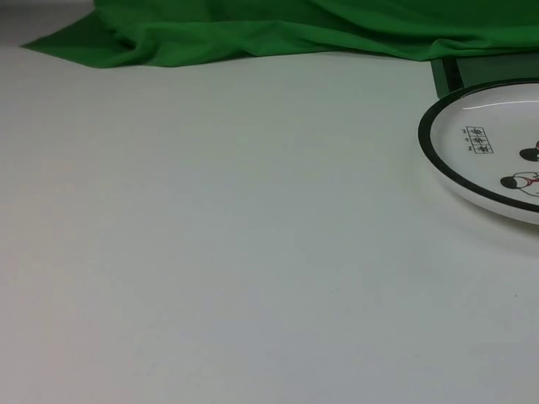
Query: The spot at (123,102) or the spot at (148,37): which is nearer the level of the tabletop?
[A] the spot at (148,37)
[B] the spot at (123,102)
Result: [B]
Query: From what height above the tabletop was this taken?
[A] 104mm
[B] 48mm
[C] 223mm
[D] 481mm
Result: [C]
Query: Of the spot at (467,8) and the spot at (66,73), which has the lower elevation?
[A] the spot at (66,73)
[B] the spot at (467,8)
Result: [A]
